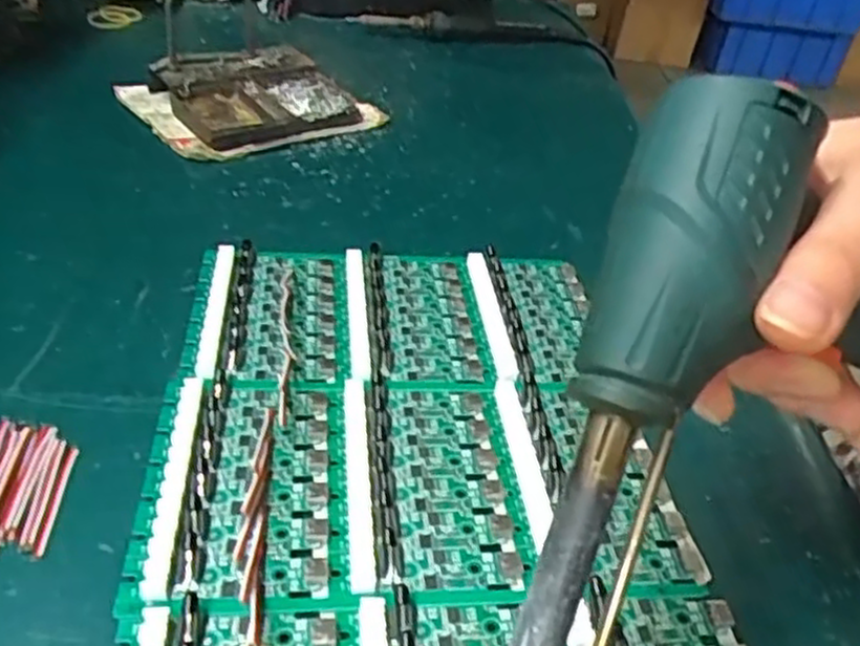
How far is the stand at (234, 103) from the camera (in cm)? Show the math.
Endpoints: (112, 85), (388, 121)
Actual size ~ 19.0 cm
Apparent size = sqrt((388 - 112)**2 + (121 - 85)**2) = 278 px
Focal length ~ 780 px
Distance from the camera = focal length * actual size / apparent size = 780 * 19.0 / 278 = 53.3 cm
